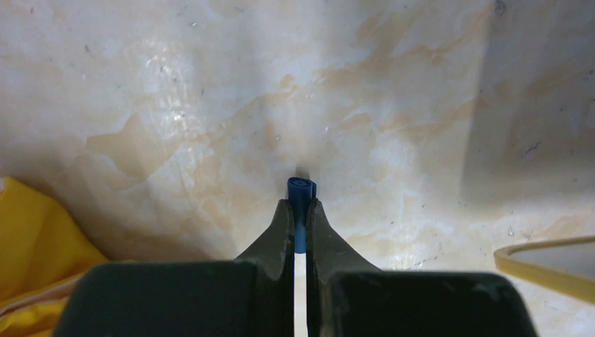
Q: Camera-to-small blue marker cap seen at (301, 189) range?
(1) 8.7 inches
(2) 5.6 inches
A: 2
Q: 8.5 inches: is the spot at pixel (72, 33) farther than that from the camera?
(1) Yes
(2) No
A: 2
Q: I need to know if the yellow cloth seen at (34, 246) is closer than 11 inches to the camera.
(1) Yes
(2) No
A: 1
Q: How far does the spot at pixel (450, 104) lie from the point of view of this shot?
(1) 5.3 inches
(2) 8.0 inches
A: 1
